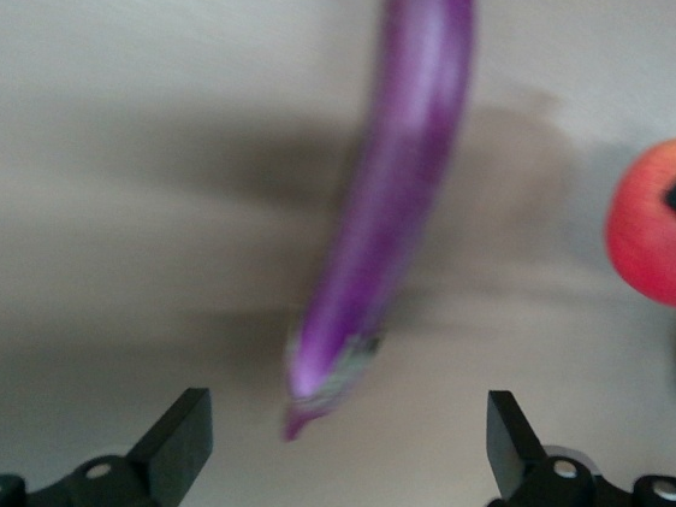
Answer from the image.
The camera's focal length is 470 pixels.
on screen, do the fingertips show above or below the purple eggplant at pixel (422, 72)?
Below
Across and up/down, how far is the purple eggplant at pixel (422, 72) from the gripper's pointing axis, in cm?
2.7 centimeters to the right, 11.9 centimeters up
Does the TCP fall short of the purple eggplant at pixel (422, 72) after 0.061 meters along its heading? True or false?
False
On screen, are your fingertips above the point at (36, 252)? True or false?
False
